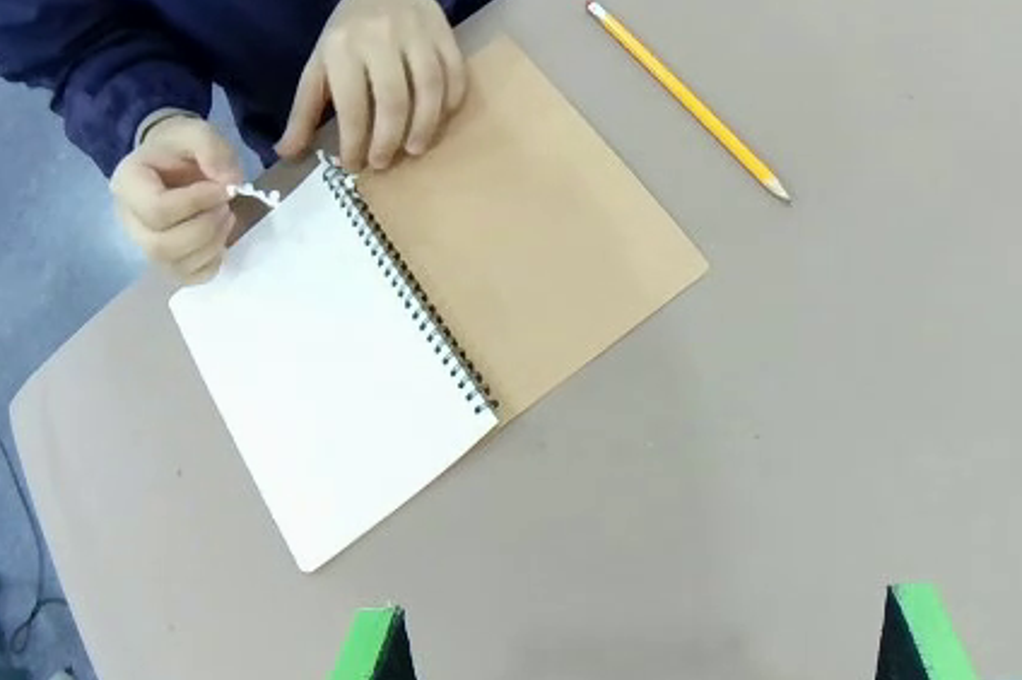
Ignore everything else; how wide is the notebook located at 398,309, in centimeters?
27.9 cm.

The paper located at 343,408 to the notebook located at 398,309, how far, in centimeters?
6.4 cm.

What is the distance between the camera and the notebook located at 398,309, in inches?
19.2 in.

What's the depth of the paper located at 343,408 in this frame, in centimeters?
48.3 cm.

